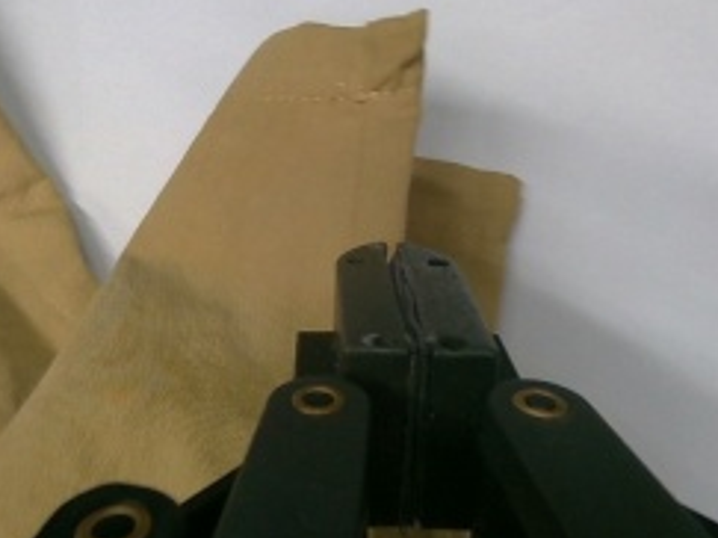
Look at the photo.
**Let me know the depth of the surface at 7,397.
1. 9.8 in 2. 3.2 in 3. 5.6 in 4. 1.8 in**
3

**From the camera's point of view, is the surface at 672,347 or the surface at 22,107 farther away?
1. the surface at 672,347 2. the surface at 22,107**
2

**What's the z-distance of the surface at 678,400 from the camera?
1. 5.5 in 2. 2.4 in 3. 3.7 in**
1

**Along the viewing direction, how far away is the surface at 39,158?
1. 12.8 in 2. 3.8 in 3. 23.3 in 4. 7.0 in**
4

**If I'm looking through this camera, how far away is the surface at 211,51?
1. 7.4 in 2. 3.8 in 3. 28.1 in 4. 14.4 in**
1

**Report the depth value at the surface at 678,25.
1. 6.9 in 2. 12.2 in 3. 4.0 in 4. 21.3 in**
1

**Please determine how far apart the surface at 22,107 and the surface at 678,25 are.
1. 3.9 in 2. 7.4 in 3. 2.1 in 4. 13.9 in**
2

